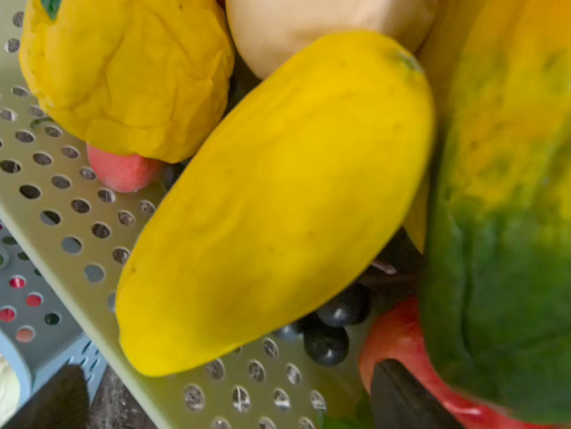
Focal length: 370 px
Moving straight along its axis, the tool tip reaches the level of the green basket at pixel (58, 190) after 0.087 m.
For alignment with the green basket at pixel (58, 190), the direction of travel is left.
